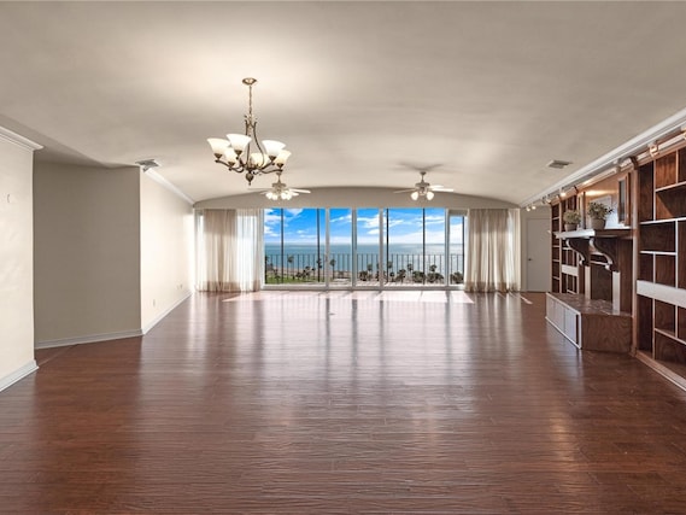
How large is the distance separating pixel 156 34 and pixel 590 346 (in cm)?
535

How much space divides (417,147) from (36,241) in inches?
198

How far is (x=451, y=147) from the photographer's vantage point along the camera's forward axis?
20.5ft

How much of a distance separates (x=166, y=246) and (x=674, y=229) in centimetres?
763

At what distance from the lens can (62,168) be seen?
20.1 ft

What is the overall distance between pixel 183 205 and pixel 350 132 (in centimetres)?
615

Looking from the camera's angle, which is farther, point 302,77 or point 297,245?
point 297,245

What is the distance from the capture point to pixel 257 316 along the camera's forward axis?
814 centimetres

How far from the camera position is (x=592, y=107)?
4067 mm

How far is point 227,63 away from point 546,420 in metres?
3.39

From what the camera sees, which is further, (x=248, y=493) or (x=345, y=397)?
(x=345, y=397)

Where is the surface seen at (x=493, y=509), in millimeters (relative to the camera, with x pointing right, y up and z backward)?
(734, -1227, -2316)

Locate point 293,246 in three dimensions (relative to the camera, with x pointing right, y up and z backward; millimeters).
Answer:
(-1394, 307, -13482)

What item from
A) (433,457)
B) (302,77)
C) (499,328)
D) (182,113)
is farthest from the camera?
(499,328)

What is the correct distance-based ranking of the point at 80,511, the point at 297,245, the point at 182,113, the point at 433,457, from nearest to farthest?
the point at 80,511 → the point at 433,457 → the point at 182,113 → the point at 297,245

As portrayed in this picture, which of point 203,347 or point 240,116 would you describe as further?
point 203,347

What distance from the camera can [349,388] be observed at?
4.17 meters

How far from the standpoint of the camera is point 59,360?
17.5 feet

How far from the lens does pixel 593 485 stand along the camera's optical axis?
2514 millimetres

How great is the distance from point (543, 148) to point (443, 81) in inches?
107

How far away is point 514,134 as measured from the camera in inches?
206

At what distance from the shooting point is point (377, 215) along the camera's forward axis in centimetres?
1222

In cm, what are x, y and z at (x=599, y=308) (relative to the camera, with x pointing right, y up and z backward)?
(326, -64, -603)
